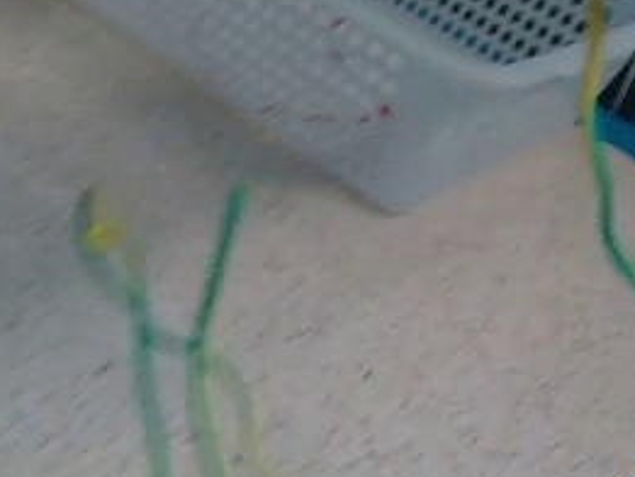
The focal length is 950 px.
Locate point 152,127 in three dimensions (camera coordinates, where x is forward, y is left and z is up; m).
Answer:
(0.492, 0.083, 0.056)

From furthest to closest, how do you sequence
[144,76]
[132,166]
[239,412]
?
[144,76], [132,166], [239,412]

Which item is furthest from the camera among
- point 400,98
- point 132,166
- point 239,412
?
point 132,166

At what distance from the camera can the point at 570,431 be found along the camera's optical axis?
1.253 ft

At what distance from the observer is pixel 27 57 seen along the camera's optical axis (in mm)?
519

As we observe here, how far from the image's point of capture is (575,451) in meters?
0.373

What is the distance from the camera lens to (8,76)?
1.634 feet

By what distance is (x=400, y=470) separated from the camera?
1.126ft

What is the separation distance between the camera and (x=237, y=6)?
1.533ft

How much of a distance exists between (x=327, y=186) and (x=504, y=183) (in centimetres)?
11.3

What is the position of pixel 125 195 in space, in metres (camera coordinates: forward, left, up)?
(0.440, 0.087, 0.019)

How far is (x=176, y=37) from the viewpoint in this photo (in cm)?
52.4

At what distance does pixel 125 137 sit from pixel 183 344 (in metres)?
0.148

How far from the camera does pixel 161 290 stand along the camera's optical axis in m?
0.393

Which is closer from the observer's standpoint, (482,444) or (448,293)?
(482,444)

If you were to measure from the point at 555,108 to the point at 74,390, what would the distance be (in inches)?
12.21

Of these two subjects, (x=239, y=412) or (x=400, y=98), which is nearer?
(x=239, y=412)

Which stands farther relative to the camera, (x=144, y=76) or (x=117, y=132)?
(x=144, y=76)

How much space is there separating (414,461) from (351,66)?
0.181 m

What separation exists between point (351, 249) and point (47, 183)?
5.53 inches

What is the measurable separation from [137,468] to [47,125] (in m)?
0.213

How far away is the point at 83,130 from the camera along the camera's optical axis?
474mm

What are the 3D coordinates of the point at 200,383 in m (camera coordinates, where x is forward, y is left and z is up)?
(0.356, 0.043, -0.054)
